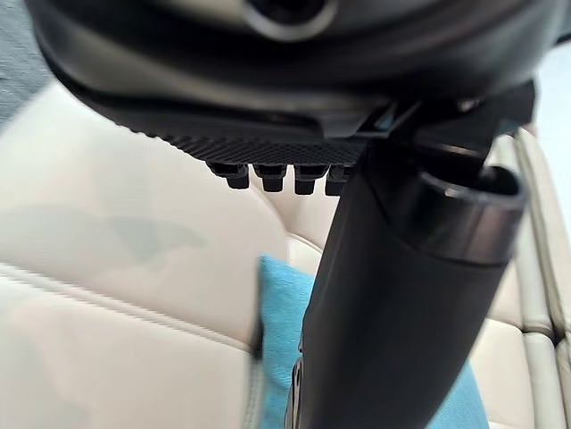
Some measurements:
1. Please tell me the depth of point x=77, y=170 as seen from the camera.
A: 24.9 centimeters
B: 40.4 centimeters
A
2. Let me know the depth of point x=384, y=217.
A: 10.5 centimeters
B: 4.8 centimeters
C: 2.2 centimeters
B
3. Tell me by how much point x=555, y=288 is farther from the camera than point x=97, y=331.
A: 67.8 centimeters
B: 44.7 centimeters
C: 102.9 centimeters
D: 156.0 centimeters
B
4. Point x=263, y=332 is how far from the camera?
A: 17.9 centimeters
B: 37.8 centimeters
B
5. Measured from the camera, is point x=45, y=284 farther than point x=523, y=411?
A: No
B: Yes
A
